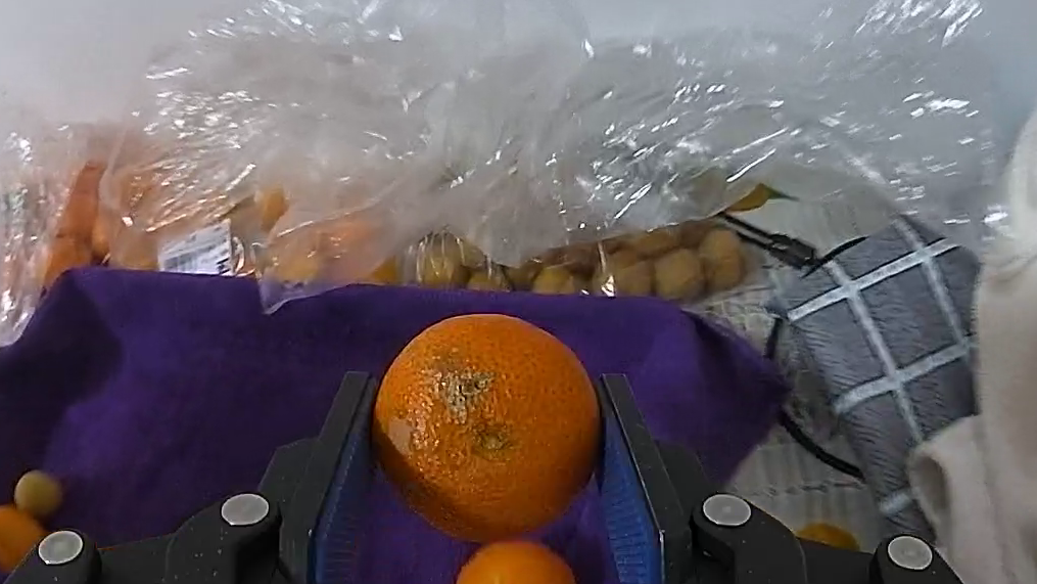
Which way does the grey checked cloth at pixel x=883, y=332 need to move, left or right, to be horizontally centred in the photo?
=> left
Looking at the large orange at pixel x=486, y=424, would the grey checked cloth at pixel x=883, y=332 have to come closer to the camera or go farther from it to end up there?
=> closer
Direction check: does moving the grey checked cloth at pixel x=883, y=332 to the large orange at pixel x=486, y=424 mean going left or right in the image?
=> left
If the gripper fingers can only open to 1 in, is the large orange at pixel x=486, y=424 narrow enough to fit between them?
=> nope
